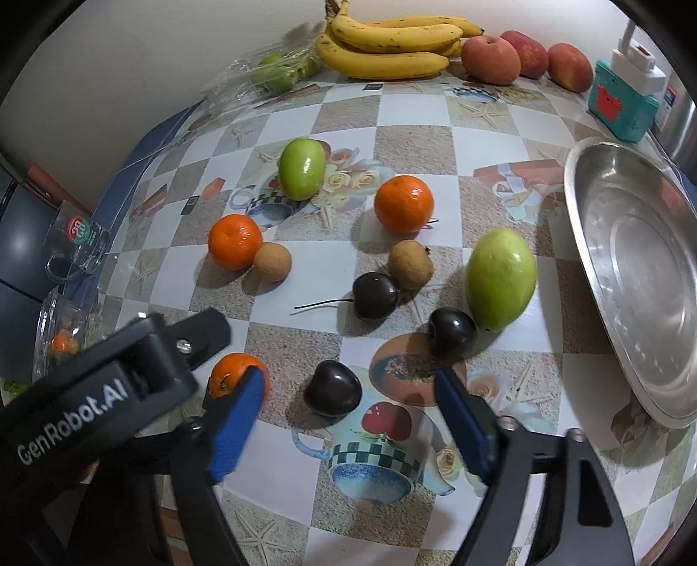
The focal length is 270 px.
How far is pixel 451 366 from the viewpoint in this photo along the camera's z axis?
133mm

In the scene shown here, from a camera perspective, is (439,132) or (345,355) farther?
(439,132)

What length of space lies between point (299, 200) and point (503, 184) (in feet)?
0.499

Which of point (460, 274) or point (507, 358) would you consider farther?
point (460, 274)

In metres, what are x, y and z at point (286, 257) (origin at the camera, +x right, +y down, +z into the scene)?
(-0.038, -0.026, 0.163)

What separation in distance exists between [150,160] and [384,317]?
516 millimetres

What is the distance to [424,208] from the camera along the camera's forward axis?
0.141m

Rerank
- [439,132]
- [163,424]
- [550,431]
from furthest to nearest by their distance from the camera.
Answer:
1. [439,132]
2. [163,424]
3. [550,431]

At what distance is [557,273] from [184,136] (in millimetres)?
518

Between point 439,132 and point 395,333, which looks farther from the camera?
point 439,132

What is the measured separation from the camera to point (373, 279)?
14.0cm

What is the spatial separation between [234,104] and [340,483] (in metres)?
0.493

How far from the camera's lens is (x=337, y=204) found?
188 millimetres

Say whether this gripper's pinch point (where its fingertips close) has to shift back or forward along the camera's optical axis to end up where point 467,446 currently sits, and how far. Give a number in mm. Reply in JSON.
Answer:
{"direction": "back", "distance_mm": 58}

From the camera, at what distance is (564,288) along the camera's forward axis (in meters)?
0.126

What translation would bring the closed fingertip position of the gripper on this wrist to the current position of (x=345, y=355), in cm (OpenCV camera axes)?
(-0.2, -0.5, 2.0)

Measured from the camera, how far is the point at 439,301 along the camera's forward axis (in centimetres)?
14.7

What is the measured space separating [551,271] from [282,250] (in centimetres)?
17.3

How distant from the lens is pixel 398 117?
202 millimetres

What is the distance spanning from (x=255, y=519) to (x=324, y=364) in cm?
12.4

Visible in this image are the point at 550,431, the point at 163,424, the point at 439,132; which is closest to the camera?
the point at 550,431

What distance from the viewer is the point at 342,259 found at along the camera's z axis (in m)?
0.171

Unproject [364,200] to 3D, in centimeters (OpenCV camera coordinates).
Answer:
(1.2, -7.1, 18.3)

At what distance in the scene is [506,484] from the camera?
45mm

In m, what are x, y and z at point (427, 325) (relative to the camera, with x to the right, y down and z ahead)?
(0.045, 0.015, 0.144)

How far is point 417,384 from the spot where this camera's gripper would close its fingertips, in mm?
38

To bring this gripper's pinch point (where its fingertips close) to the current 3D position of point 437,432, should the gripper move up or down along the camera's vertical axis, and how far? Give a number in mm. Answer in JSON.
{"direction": "down", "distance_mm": 33}
